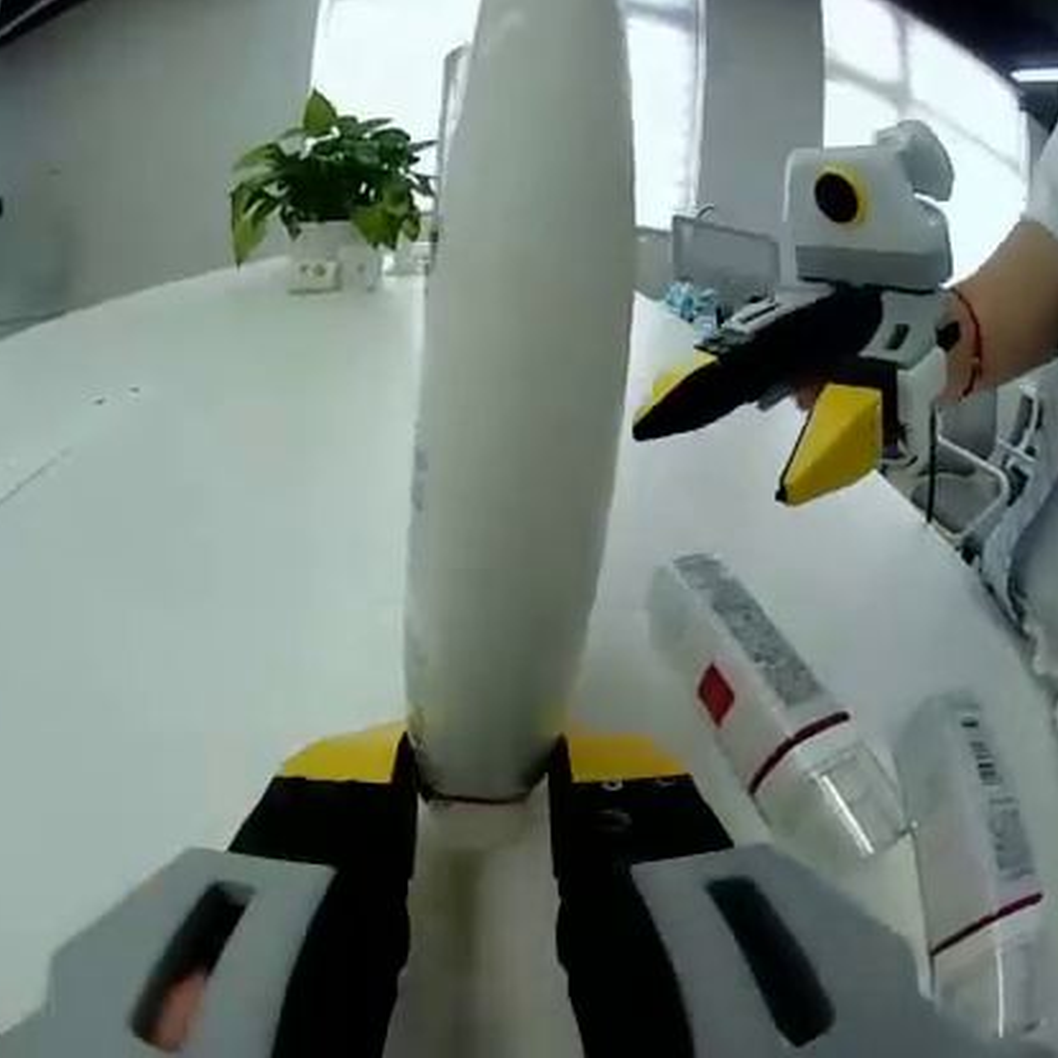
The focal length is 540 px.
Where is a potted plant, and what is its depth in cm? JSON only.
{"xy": [337, 179], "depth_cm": 81.4}
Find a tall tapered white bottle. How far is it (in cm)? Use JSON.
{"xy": [531, 294], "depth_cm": 5.8}
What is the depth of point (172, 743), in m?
0.12
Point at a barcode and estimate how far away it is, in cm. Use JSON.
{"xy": [786, 674], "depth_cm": 12.5}
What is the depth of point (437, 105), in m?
1.92
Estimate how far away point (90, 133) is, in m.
1.83
